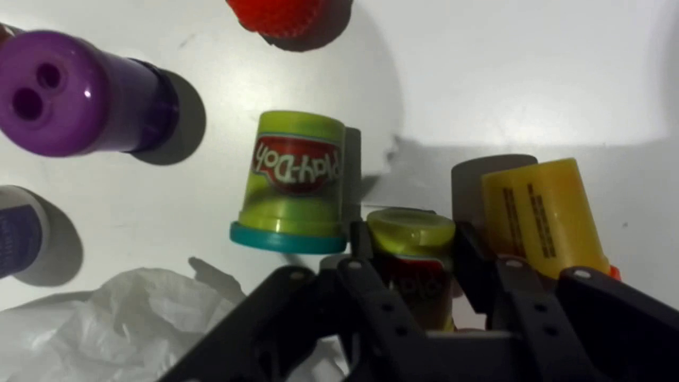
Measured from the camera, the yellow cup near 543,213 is 15.1 cm away.
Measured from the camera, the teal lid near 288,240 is 14.9 cm away.
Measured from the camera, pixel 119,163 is 19.9 cm away.
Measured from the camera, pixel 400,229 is 14.6 cm away.
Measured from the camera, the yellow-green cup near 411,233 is 14.5 cm away.
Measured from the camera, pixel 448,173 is 19.0 cm away.
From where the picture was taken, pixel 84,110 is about 13.5 cm away.
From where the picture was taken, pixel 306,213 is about 15.1 cm away.
